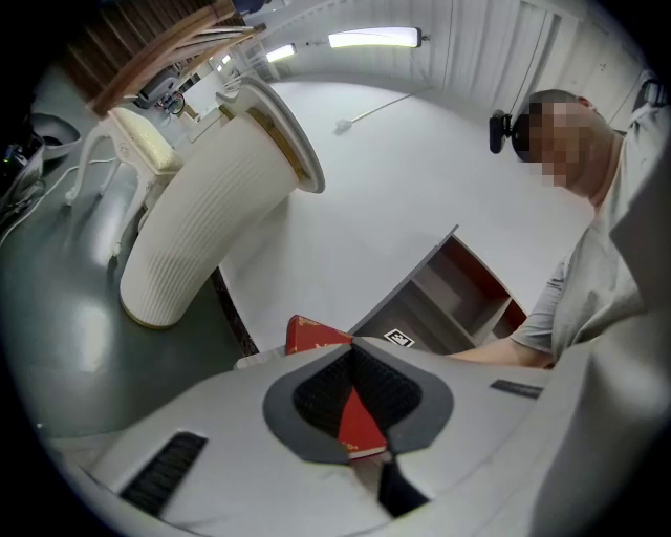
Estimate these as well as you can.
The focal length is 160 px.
Of the spot at 355,160 and the spot at 324,267, the more distant from the viewpoint is the spot at 355,160.
The spot at 344,294 is at a depth of 610 mm.
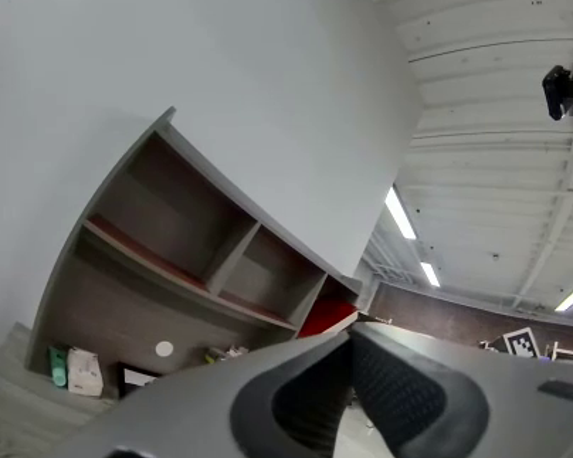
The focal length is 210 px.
Of the spot at 460,41 and the spot at 254,241, the more distant from the viewpoint is the spot at 460,41.
The spot at 250,168 is at a depth of 638 mm.
